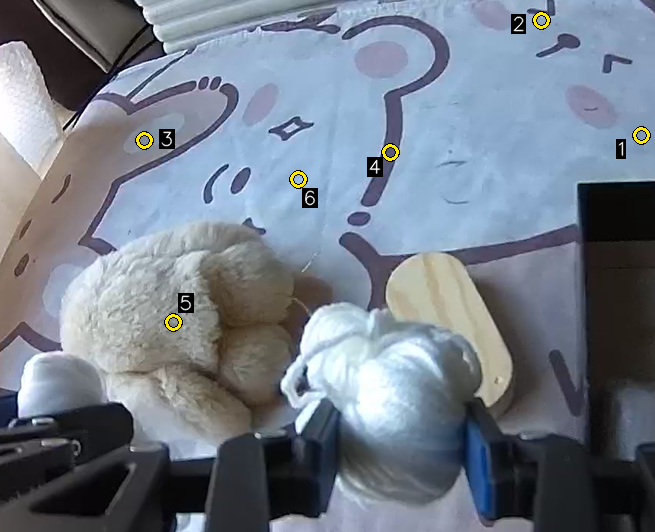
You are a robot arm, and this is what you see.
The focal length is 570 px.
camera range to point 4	38.0 centimetres
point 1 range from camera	31.8 centimetres
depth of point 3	50.4 centimetres
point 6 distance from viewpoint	39.4 centimetres
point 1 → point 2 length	15.0 centimetres
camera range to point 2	40.8 centimetres
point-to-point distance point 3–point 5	28.5 centimetres
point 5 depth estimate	27.7 centimetres
